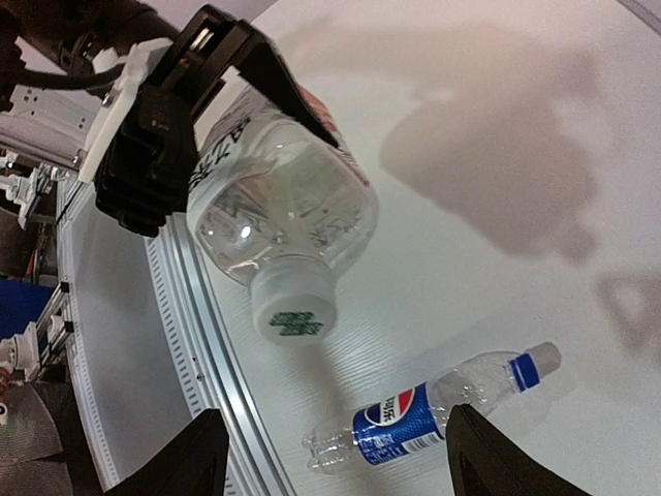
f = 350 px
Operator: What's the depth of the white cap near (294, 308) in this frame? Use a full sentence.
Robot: The z-distance from the camera to the white cap near (294, 308) is 11.7 centimeters.
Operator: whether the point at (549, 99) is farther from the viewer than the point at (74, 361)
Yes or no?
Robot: No.
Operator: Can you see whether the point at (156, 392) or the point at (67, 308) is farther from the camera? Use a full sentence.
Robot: From the camera's viewpoint, the farther of the point at (156, 392) and the point at (67, 308) is the point at (67, 308).
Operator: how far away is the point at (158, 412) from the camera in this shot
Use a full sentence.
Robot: In this image, the depth of the point at (158, 412) is roughly 49.8 centimeters.
